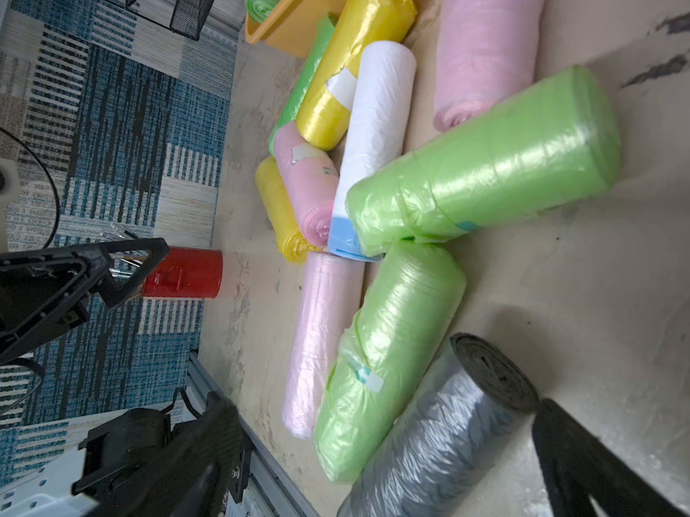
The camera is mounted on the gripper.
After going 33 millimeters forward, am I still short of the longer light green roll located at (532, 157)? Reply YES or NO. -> YES
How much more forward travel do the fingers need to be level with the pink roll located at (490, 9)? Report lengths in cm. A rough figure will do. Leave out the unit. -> 12
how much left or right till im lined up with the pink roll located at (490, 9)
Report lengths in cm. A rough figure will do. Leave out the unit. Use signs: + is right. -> 5
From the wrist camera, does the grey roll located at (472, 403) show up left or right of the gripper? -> right
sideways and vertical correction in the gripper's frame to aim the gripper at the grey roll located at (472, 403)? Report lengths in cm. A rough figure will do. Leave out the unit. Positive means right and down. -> [4, 3]
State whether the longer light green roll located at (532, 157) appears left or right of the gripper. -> right
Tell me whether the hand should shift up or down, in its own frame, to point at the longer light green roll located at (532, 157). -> up
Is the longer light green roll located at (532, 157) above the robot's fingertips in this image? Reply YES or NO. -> YES
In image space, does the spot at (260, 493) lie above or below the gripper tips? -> below
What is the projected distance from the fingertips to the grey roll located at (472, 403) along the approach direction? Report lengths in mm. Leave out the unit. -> 28
